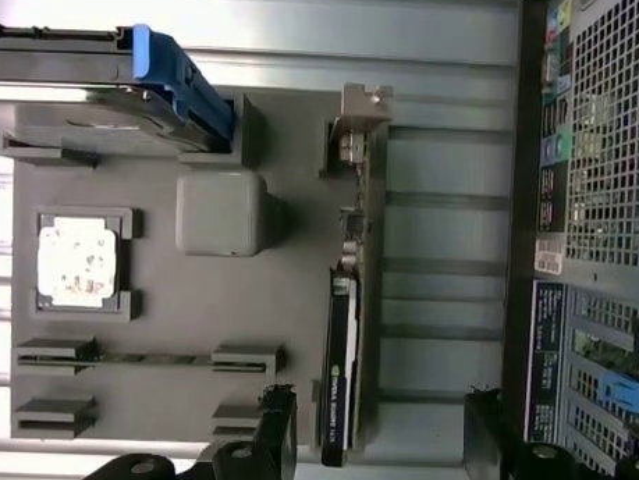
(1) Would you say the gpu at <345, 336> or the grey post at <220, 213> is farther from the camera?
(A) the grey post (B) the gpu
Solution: B
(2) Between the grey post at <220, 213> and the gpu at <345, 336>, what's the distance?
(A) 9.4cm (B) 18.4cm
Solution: A
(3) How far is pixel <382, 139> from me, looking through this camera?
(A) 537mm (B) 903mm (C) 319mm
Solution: C
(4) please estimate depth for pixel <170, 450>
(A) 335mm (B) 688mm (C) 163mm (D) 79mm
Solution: A
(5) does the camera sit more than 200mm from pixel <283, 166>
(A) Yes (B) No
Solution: A
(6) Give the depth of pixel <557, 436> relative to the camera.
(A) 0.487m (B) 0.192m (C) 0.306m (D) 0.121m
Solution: C
